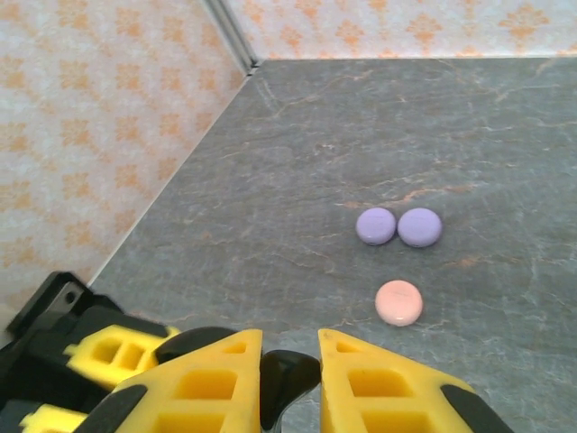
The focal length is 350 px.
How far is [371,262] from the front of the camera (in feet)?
1.413

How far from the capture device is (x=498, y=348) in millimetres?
331

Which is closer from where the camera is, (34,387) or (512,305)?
(34,387)

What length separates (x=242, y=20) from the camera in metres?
0.783

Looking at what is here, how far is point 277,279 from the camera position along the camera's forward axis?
47.1 centimetres

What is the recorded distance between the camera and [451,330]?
0.355 m

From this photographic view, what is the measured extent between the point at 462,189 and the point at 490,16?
0.286 metres

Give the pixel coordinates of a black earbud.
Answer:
[290,379]

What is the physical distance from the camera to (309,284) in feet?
1.468

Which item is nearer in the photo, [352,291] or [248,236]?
[352,291]

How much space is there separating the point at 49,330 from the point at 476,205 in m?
0.424

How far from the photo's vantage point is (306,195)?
53.3cm

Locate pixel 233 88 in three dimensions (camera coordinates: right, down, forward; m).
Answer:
(-0.144, -0.308, 0.869)

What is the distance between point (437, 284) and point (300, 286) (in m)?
0.163

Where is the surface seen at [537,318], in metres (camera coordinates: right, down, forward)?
(0.233, 0.100, 0.332)

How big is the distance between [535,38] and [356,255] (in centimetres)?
41.8

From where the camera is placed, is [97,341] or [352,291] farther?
[352,291]

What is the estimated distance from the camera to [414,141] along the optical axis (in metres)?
0.508
